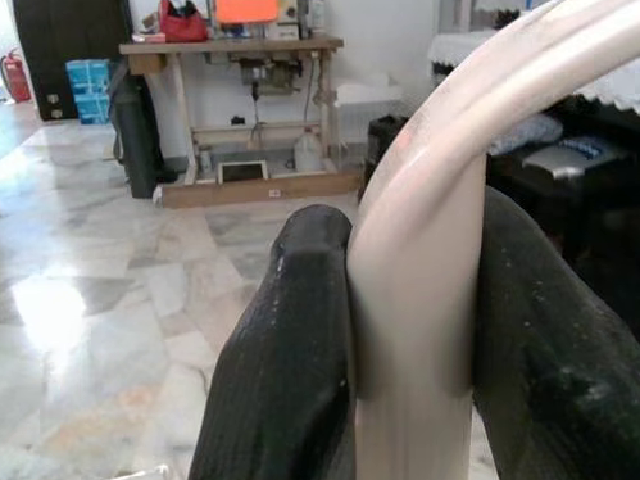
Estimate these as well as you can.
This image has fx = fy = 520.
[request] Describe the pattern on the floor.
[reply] Marble-like, irregular patches
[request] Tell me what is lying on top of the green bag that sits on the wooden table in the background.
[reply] The bag on the wooden table is red, not green, and nothing is clearly visible lying on top of it.
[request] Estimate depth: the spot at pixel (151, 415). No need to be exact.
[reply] 120 cm.
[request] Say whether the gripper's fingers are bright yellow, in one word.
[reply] No
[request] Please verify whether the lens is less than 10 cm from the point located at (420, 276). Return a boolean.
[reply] True
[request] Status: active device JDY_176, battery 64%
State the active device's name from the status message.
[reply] The active device is JDY_176.
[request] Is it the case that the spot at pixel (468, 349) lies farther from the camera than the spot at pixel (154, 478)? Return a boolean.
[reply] False
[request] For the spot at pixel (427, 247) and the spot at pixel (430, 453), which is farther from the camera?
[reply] The spot at pixel (430, 453).
